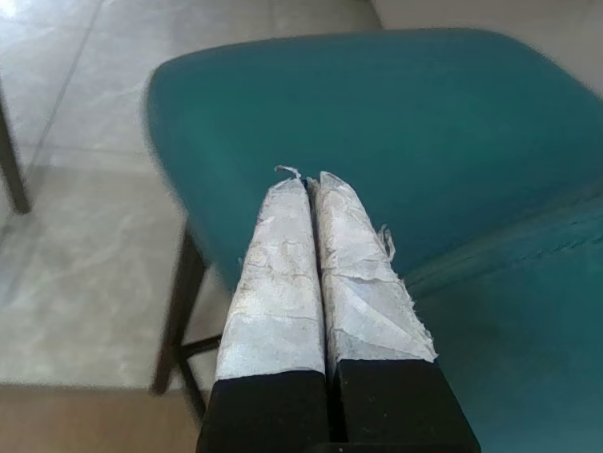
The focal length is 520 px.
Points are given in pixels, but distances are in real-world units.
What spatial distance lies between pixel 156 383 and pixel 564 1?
0.908 meters

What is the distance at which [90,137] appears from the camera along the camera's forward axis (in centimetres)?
127.1

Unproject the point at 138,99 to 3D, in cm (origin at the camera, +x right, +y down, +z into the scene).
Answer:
(-44.8, -34.8, 140.8)

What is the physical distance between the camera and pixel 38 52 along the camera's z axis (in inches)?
58.07

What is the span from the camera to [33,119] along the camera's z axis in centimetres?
127.5

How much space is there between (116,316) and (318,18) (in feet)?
4.712

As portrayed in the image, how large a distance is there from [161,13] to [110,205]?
0.942 metres

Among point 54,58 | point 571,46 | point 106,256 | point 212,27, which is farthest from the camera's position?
point 212,27

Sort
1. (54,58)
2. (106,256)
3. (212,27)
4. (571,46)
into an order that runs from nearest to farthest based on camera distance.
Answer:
(571,46)
(106,256)
(54,58)
(212,27)

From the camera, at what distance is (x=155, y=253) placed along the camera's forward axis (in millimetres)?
1064

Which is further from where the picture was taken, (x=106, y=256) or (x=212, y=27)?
(x=212, y=27)

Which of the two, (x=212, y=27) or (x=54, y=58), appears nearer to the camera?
(x=54, y=58)

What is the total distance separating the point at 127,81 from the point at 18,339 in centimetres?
85.0

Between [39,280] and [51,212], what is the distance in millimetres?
184

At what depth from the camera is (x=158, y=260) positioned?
1051 millimetres

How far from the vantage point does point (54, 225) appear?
1.061 m

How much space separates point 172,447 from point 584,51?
0.887 meters

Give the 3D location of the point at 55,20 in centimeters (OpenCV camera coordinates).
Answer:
(-78.6, -66.0, 161.2)

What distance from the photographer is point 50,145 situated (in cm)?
122.4

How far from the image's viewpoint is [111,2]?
175.3 centimetres

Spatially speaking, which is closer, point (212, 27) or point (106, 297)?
point (106, 297)

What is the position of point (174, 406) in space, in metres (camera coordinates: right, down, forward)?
(-0.210, 0.298, 0.857)

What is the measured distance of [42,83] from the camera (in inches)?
54.37
